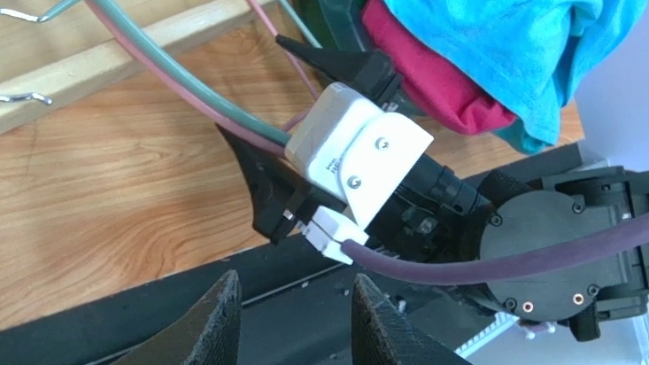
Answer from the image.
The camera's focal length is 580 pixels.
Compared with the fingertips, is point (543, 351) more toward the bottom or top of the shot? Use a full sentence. Point (543, 351) is closer to the bottom edge than the fingertips.
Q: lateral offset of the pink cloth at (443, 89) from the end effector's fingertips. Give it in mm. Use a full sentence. Measured sideways from the fingers, the position of the pink cloth at (443, 89) is 107 millimeters right.
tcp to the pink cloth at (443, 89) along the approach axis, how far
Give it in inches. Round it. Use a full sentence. The along-axis distance from the fingertips to the pink cloth at (443, 89) works out to 11 inches.
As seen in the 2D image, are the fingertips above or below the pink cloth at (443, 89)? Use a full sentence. In the 2D image, the fingertips are below the pink cloth at (443, 89).
